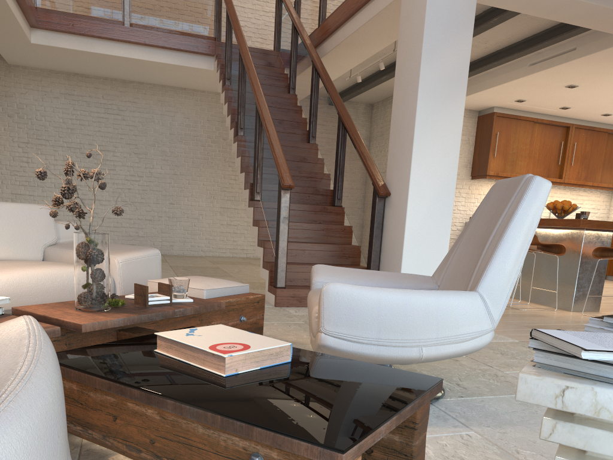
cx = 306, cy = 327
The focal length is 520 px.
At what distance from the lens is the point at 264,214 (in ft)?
16.8

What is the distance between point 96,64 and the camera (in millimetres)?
7874

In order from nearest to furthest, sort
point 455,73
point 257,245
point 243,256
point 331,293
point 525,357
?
point 331,293, point 525,357, point 455,73, point 257,245, point 243,256

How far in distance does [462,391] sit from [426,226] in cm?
231

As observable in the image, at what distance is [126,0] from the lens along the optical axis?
719cm

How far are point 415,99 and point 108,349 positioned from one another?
3.61 metres

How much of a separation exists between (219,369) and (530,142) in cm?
937

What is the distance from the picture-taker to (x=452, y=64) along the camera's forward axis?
4.23 m

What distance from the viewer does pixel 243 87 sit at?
598cm

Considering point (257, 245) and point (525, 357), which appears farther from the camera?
point (257, 245)

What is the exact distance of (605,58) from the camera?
6.09 m

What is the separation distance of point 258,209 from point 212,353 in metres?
4.16

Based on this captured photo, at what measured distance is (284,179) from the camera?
436 centimetres

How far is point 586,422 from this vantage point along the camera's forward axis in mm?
988

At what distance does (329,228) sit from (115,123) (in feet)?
17.8

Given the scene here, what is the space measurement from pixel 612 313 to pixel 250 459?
18.0 feet

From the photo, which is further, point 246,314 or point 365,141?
point 365,141

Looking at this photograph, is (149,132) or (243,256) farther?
(243,256)

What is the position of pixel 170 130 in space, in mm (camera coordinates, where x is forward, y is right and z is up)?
(9057, -2363, 3408)

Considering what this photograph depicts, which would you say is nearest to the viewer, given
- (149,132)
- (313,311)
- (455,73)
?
(313,311)

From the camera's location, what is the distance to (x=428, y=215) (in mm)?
4443

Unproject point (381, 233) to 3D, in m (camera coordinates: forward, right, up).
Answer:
(4.78, 0.68, 0.86)

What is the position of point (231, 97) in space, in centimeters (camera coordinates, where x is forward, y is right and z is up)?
(667, -96, 294)
